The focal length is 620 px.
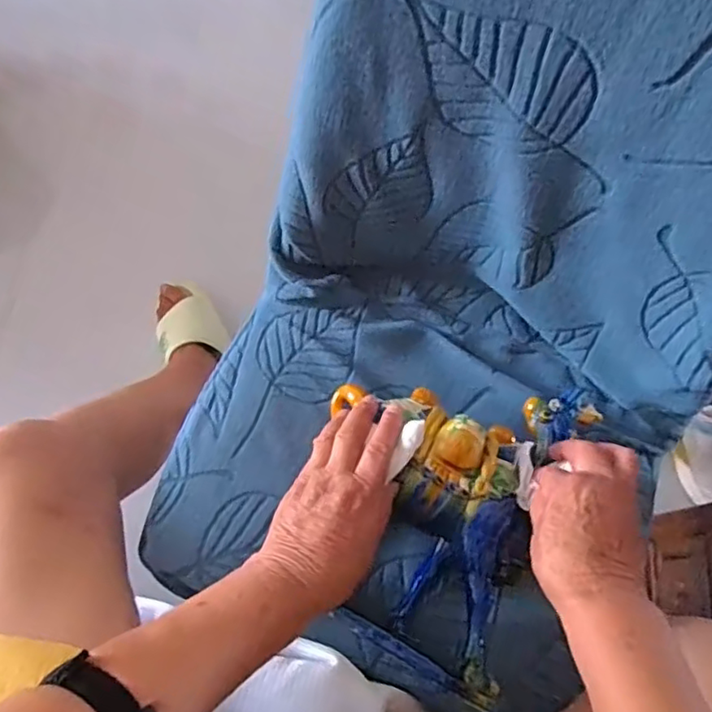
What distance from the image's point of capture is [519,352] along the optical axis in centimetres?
59.0

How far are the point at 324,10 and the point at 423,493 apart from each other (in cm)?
33.4

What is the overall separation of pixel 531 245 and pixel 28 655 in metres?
0.48

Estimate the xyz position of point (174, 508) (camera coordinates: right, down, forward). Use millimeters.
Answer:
(-160, 134, 514)

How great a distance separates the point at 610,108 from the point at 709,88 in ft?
0.17

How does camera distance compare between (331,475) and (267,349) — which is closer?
(331,475)

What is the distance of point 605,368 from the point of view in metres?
0.57

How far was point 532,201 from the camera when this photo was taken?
0.48 m

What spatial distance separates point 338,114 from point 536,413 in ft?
0.93

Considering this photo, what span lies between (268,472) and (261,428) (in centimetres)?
4.0

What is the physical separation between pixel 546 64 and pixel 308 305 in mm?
279

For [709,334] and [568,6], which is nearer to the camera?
[568,6]

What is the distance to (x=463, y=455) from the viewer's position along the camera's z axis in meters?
0.46

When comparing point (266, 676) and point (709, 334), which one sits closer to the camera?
point (266, 676)

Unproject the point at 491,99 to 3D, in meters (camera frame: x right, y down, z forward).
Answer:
(0.085, -0.166, 0.426)

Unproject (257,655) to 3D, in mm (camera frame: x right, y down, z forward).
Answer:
(-62, 186, 364)

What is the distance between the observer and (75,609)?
1.476 feet

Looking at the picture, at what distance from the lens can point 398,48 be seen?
411 mm

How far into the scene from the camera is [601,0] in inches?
14.24

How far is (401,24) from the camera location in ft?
1.31

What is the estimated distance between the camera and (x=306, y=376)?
0.57 m

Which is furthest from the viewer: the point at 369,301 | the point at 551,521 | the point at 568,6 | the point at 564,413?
the point at 369,301

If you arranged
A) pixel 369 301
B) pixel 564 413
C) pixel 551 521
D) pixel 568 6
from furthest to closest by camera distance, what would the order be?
pixel 369 301 > pixel 564 413 > pixel 551 521 > pixel 568 6
